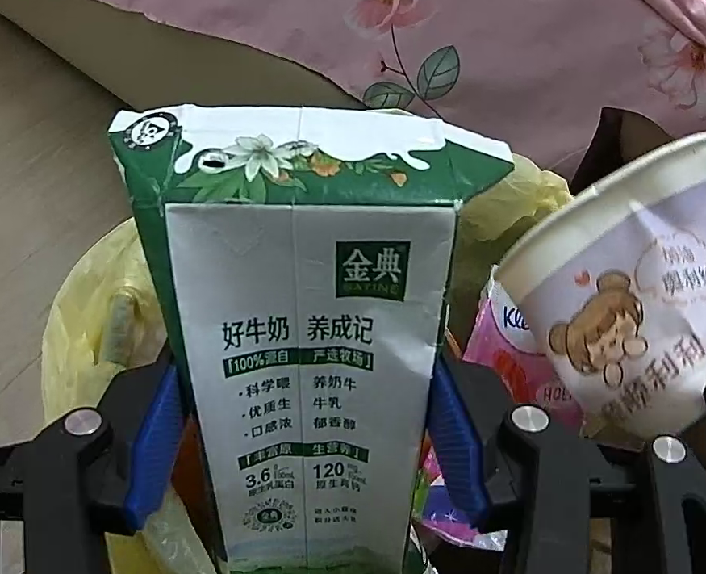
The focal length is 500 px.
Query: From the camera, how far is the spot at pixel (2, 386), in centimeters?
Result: Around 52.1 cm
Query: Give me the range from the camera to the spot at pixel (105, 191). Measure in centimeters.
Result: Around 70.5 cm
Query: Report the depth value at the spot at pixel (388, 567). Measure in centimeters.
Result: Around 12.2 cm
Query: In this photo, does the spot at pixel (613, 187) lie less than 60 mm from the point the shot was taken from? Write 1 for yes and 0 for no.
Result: 0
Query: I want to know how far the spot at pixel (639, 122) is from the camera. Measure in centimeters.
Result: Around 31.3 cm
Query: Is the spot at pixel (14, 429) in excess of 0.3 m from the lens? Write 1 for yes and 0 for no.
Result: 1
